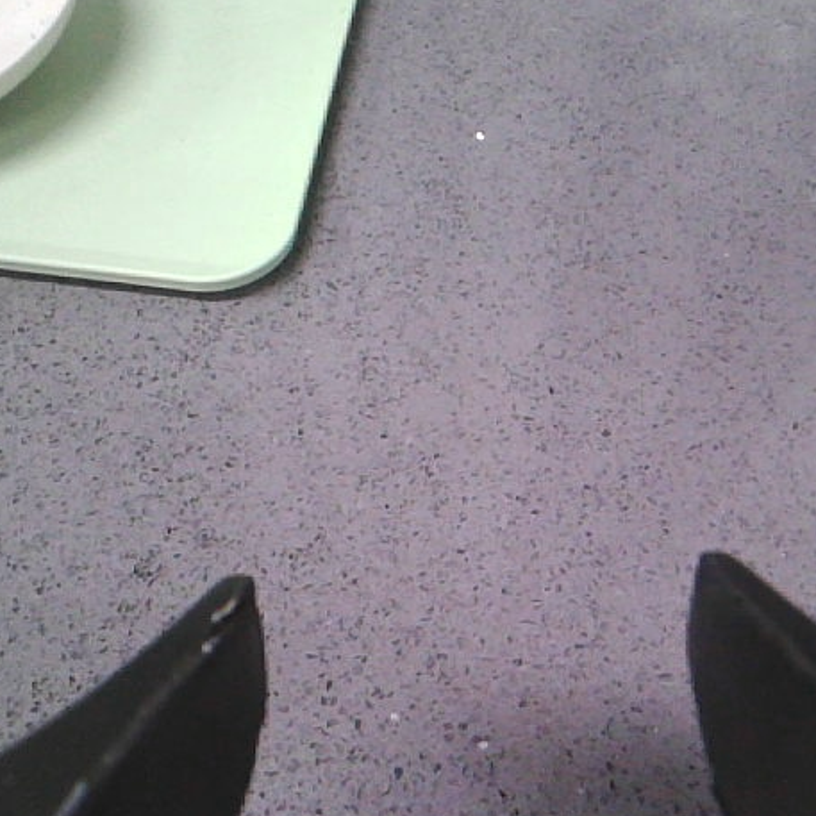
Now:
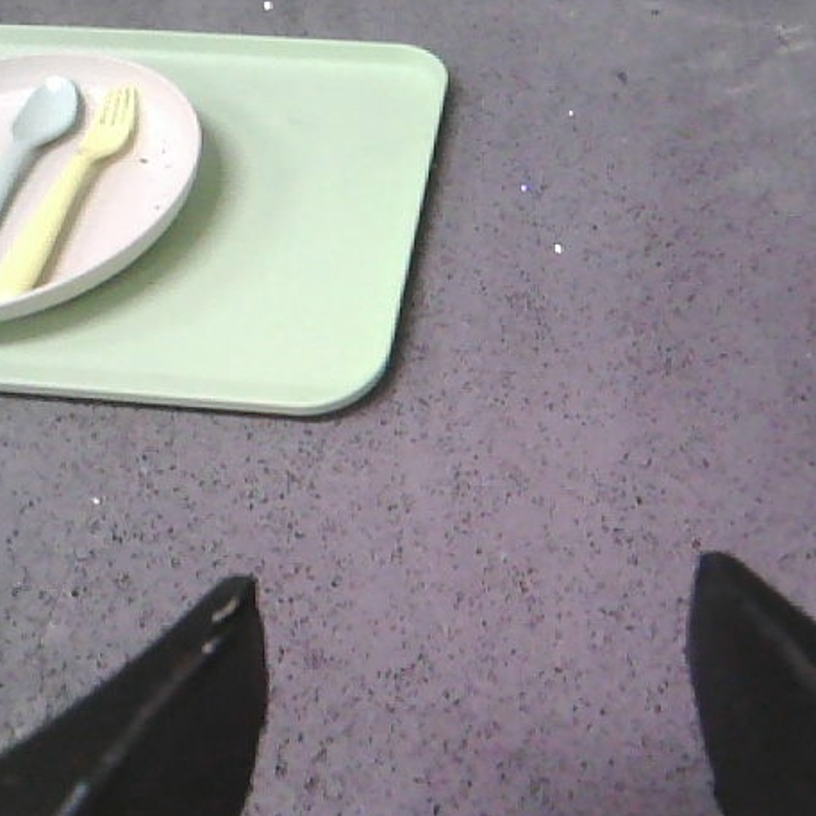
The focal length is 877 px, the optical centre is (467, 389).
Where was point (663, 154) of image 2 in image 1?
[592, 47]
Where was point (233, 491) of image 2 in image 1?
[119, 368]
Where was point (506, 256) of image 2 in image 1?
[425, 140]
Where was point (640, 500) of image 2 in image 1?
[551, 390]
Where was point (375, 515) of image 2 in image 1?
[275, 396]
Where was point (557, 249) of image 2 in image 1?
[479, 136]
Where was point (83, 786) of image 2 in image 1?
on the gripper
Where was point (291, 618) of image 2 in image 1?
[181, 497]
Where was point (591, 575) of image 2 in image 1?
[499, 461]
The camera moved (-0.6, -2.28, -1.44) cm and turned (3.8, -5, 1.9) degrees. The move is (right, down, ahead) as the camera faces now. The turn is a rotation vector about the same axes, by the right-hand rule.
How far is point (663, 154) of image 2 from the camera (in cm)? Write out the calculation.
In image 1: (592, 47)
Lens distortion: small
With the camera's turn undone = (592, 47) rotated by (-3.8, 5, -1.9) degrees = (657, 103)
Shift in y = 103 - 154 = -51 px
Pixels from centre = 103 - 389 = -286 px
Depth = (focal length * move down - pixels from centre * move ahead) / shift = (877 * (-2.28) - (-286) * (-1.44)) / (-51) = (-1999.56 - 411.84) / (-51) = -2411.4 / (-51) = 47.3 cm
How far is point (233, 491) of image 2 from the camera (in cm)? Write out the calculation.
In image 1: (119, 368)
Lens distortion: small
With the camera's turn undone = (119, 368) rotated by (-3.8, 5, -1.9) degrees = (205, 436)
Shift in y = 436 - 491 = -55 px
Pixels from centre = 436 - 389 = 47 px
Depth = (focal length * move down - pixels from centre * move ahead) / shift = (877 * (-2.28) - 47 * (-1.44)) / (-55) = (-1999.56 - (-67.68)) / (-55) = -1931.88 / (-55) = 35.1 cm
